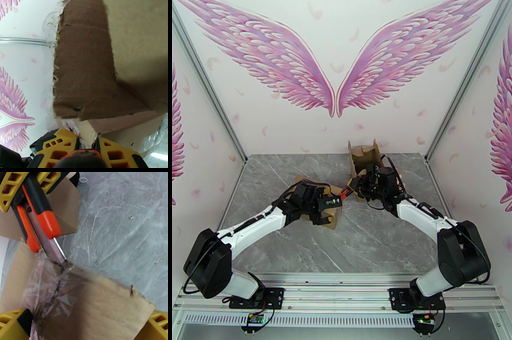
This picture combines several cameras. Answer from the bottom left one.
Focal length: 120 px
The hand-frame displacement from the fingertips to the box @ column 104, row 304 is 1.1 cm right, 3.0 cm up and 1.3 cm back.
